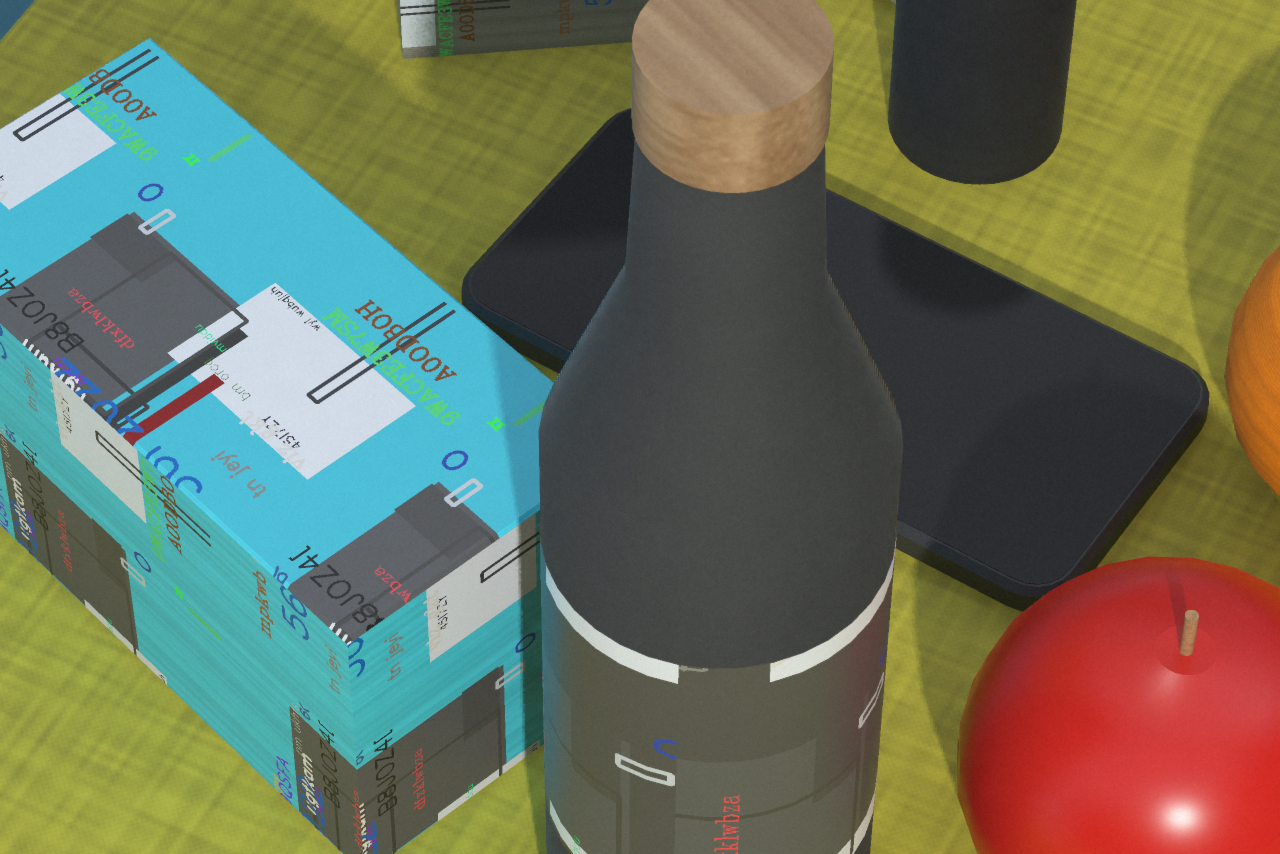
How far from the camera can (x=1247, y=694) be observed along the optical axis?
78.6cm

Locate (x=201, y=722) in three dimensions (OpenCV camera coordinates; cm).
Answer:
(-8.5, 5.7, 86.6)

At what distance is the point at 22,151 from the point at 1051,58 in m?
0.220

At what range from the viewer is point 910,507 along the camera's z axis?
2.920ft

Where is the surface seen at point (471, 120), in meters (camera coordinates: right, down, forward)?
(-0.037, -0.067, 0.968)

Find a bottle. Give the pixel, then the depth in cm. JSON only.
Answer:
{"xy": [719, 476], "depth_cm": 70.4}

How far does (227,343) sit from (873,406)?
6.28 inches

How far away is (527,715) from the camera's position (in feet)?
2.789

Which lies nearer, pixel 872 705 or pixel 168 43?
pixel 872 705

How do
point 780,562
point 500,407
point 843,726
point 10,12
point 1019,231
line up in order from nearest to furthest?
point 780,562
point 843,726
point 500,407
point 1019,231
point 10,12

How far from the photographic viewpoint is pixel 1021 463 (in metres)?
0.897

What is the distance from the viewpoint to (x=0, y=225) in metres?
0.848

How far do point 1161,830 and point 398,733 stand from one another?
0.142 metres

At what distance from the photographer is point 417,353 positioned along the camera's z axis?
0.828 metres

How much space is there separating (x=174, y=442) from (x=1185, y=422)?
21.5 cm

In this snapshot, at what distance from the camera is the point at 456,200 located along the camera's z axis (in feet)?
3.127

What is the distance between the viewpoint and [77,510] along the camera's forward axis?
2.808 feet

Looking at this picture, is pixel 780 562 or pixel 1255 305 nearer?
pixel 780 562
